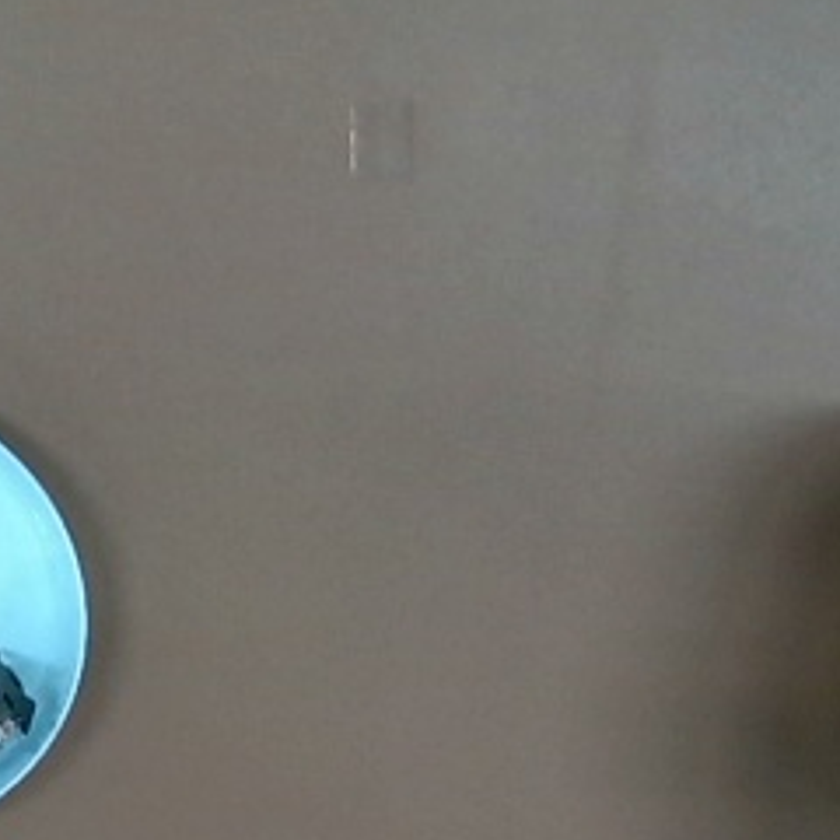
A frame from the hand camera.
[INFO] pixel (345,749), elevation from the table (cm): 0.0
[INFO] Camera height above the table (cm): 52.6
